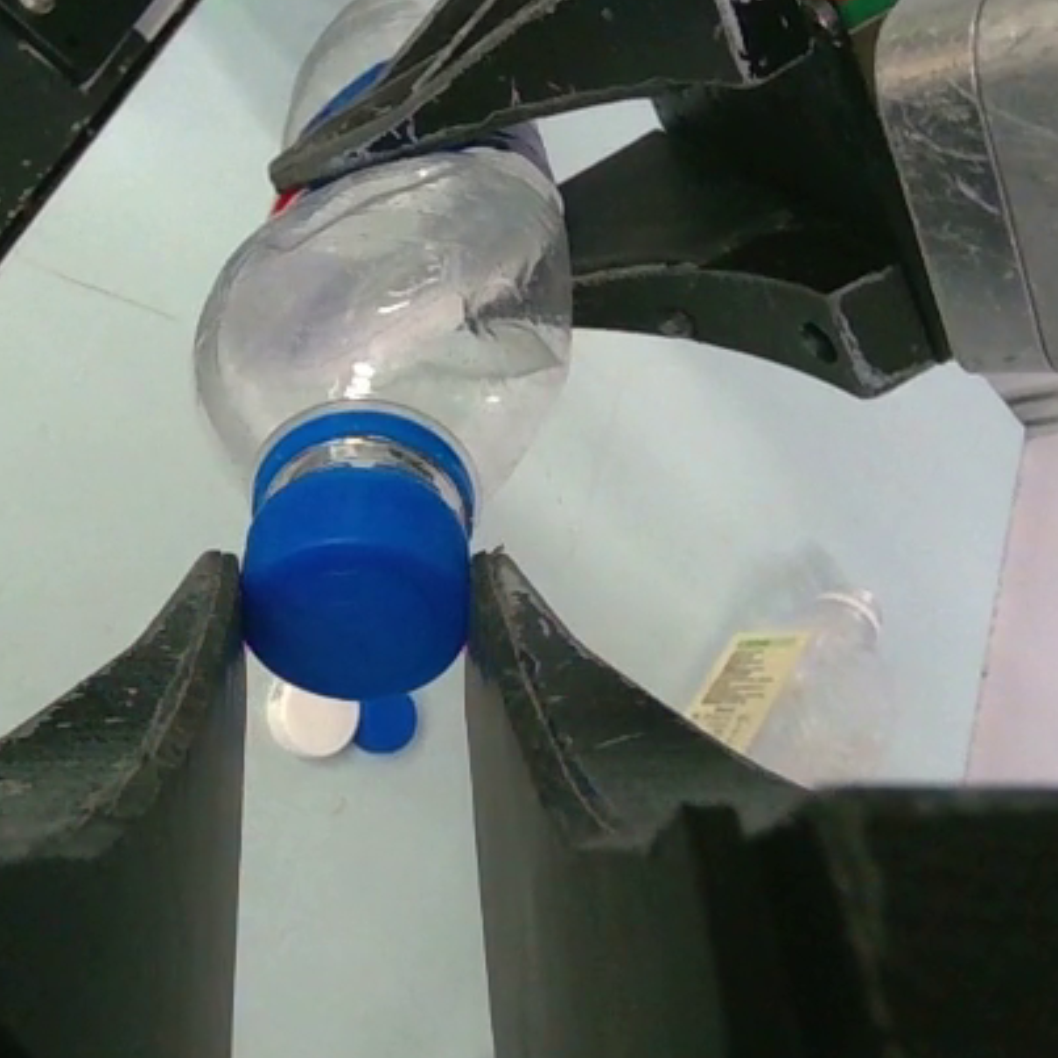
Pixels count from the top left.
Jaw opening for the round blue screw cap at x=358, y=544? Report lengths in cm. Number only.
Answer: 2.6
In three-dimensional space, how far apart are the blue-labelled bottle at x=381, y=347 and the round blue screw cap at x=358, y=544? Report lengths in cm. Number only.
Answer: 4.6
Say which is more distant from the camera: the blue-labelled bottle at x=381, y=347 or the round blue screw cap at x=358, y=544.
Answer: blue-labelled bottle
